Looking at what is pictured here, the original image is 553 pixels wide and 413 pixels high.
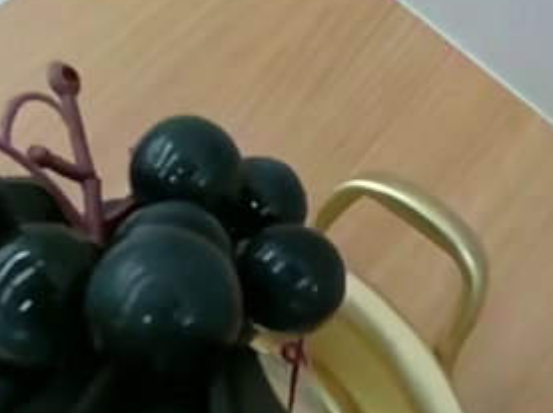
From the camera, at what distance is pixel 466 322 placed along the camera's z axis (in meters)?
0.210

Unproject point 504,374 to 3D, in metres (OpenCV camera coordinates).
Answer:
(0.081, 0.060, 0.280)

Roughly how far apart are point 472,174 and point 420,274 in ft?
0.152

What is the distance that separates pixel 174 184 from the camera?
132mm

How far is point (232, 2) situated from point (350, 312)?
0.562ft

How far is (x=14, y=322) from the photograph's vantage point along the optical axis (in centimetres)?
10.9

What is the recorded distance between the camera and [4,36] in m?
0.326

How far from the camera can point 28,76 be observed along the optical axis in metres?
0.320

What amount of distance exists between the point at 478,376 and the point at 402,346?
8.4 cm

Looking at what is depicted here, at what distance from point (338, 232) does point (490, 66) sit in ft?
0.314

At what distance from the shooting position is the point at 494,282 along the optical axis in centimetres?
29.1

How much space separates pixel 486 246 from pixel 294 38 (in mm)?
116

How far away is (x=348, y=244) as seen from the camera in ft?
0.971

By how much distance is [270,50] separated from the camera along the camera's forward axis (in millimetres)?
324

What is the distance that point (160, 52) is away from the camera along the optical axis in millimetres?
324

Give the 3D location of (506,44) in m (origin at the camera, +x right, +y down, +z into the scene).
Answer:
(0.089, -0.063, 0.300)

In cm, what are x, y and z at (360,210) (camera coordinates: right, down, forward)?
(3.2, 0.1, 30.1)
